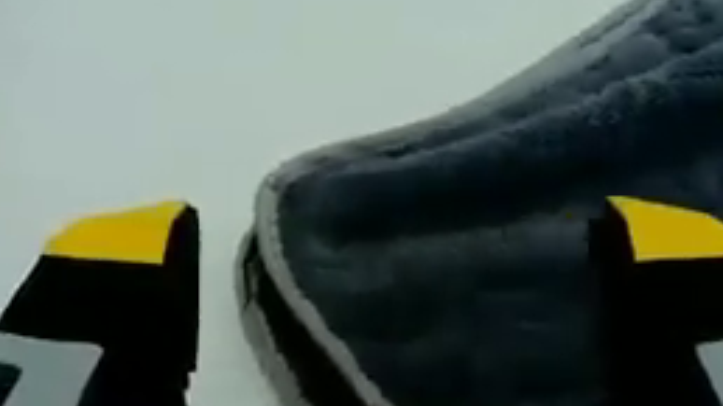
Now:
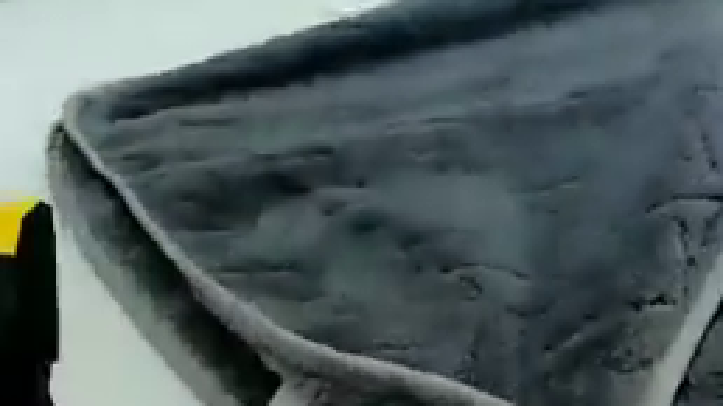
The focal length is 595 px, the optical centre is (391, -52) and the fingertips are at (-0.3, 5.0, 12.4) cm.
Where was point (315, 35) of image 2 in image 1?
[659, 77]
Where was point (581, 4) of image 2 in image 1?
out of view
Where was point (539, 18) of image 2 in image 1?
out of view
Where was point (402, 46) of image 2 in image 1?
out of view
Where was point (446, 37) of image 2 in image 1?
out of view
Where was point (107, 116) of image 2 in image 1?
[325, 230]
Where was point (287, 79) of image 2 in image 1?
[636, 170]
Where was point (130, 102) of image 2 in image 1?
[360, 204]
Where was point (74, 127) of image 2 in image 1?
[272, 246]
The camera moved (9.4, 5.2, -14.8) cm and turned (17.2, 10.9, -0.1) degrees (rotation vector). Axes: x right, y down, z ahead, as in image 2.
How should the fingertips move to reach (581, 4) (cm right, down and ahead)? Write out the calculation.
In image 1: out of view, so can't triangulate
Depth by eye ~ 32.5 cm
Right of the camera ~ 10.8 cm
Down from the camera ~ 3.2 cm
Offset = (right, down, depth) - fingertips = (10.8, 3.2, 32.5) - (-0.3, 5.0, 12.4) = (11.1, -1.8, 20.1) cm
Between the fingers? no
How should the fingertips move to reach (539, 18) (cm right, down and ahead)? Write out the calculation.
In image 1: out of view, so can't triangulate
Depth by eye ~ 32.1 cm
Right of the camera ~ 8.2 cm
Down from the camera ~ 3.9 cm
Offset = (right, down, depth) - fingertips = (8.2, 3.9, 32.1) - (-0.3, 5.0, 12.4) = (8.5, -1.1, 19.7) cm
Between the fingers? no
